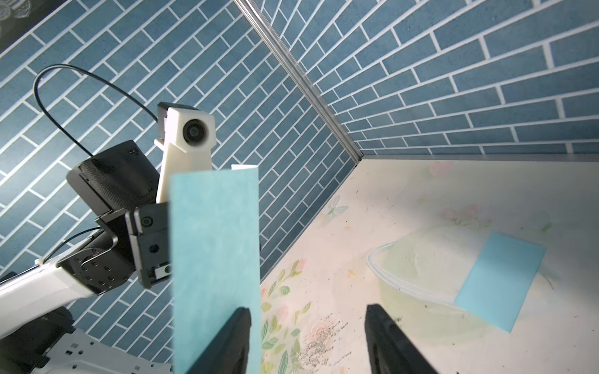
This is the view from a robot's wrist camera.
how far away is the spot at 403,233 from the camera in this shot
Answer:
44.6 centimetres
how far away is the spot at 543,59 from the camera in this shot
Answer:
28.9 centimetres
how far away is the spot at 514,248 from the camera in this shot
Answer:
30.2 centimetres
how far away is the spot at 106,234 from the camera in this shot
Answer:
22.4 centimetres
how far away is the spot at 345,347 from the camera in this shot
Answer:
37.4 centimetres
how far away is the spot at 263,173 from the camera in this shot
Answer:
72.2 centimetres
